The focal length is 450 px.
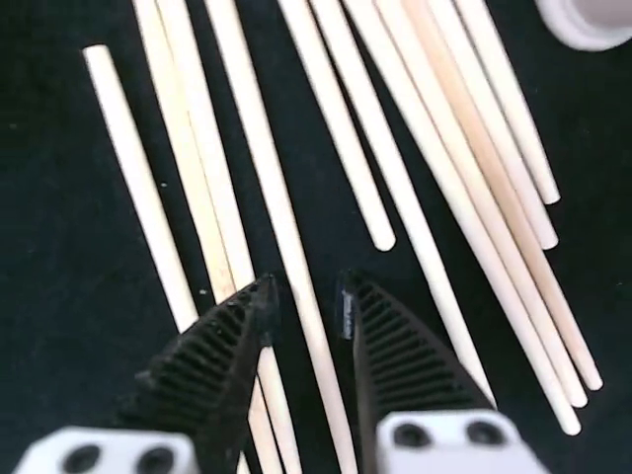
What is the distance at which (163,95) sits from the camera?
108 mm

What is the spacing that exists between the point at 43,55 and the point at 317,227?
77 millimetres

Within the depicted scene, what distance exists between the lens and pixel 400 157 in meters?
0.121

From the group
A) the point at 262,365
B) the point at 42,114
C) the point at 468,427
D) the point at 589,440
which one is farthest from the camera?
the point at 589,440

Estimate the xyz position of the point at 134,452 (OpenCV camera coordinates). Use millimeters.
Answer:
(-28, 35, 71)

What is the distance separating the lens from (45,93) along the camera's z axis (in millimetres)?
104

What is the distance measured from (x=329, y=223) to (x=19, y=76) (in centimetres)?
8.2

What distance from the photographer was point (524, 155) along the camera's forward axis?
0.418 ft

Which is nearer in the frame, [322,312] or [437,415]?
[437,415]

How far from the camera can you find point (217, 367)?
9.6 centimetres

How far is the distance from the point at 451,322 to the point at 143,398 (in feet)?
0.291

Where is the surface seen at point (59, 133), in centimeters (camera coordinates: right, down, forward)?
(-5.9, -2.3, 10.7)

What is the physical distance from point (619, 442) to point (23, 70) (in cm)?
22.2

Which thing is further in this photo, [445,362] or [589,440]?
[589,440]

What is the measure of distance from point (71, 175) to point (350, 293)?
0.243 ft

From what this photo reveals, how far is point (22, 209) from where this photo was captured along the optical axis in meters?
0.109

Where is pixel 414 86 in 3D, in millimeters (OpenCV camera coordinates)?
(27, -38, 117)

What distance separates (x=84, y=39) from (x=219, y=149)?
3.8 centimetres

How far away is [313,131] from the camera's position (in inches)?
4.58

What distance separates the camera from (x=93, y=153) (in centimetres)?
10.9

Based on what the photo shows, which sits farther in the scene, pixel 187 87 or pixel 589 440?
pixel 589 440

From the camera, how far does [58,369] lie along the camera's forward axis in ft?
0.394

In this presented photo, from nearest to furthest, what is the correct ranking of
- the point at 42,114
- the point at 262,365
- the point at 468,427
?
the point at 468,427 → the point at 42,114 → the point at 262,365
